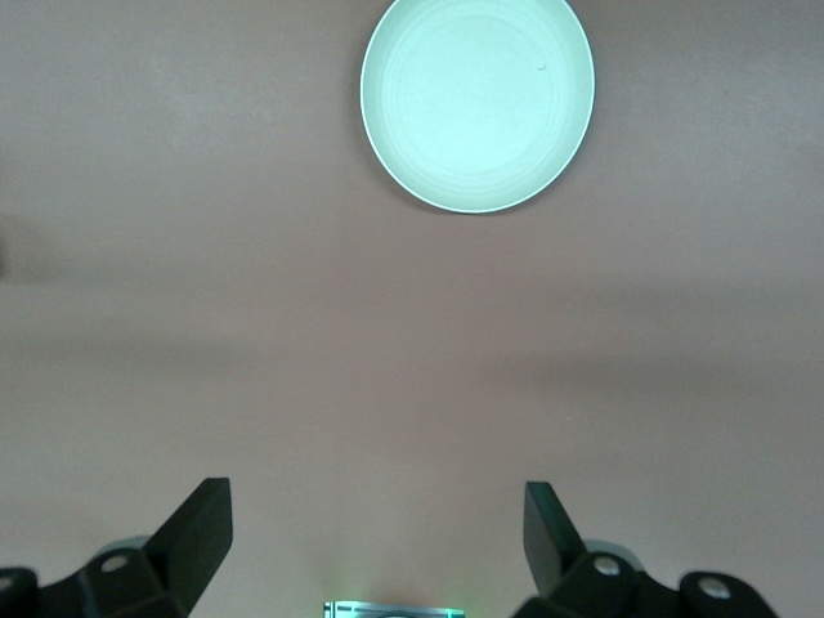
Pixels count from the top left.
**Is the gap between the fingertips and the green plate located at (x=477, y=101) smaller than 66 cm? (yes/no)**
yes

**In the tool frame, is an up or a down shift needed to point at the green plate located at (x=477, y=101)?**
up

